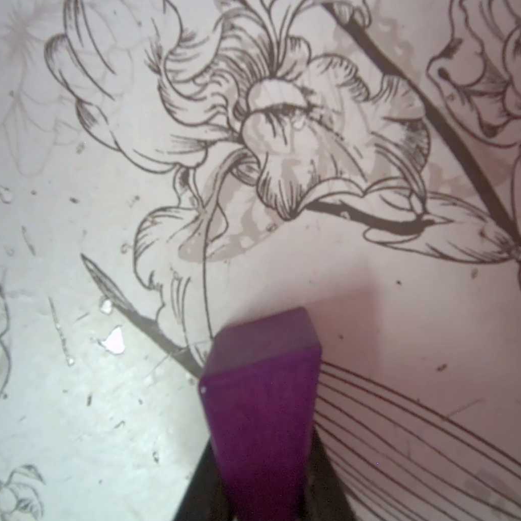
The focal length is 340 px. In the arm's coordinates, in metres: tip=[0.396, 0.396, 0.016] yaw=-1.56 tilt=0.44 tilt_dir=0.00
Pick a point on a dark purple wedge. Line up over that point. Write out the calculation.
Dark purple wedge: at (263, 417)
Where the gripper would land: (265, 436)
Offset right in the image: about -0.001 m
Offset up in the image: about 0.018 m
Image right, in the arm's axes = (cos(yaw), sin(yaw)) = (cos(-1.56), sin(-1.56)) = (0.011, -1.000)
Image up, in the arm's axes = (-sin(yaw), cos(yaw)) = (1.000, 0.011)
Move = offset right * image right + offset up * image up = -0.001 * (0.011, -1.000) + 0.018 * (1.000, 0.011) = (0.018, 0.001) m
Target = tip + move = (0.396, 0.396) + (0.018, 0.001) = (0.414, 0.397) m
Distance to move = sqrt(0.018^2 + 0.001^2) = 0.018 m
Lined up already (within 0.02 m)? 0.018 < 0.02, so yes
